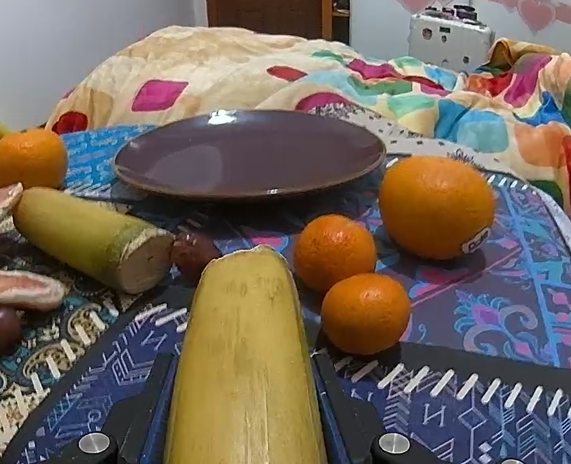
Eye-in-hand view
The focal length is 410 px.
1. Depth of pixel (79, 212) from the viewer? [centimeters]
17.9
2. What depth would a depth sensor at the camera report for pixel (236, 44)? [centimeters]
86.0
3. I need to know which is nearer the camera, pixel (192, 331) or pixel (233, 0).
pixel (192, 331)
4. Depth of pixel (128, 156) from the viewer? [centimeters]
28.4
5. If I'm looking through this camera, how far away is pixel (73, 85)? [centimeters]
155.1
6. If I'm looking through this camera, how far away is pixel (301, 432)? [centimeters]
7.6
